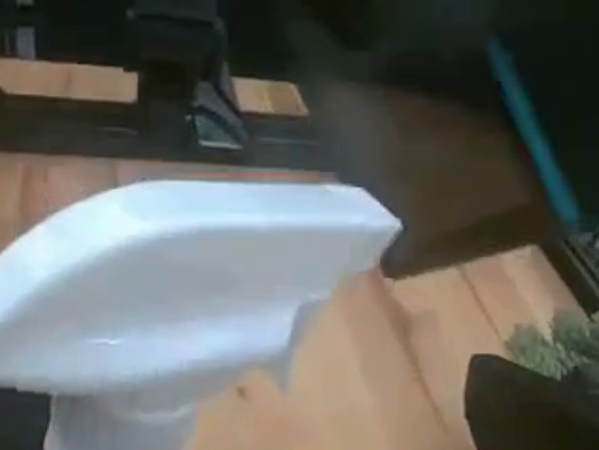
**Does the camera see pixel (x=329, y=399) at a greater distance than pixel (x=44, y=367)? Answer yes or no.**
yes

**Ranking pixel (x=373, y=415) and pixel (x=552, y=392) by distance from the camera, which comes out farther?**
pixel (x=373, y=415)

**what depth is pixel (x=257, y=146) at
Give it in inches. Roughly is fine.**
25 in

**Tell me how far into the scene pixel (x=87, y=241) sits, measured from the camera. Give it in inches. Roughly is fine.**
3 in

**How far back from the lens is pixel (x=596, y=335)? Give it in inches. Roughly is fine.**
14 in

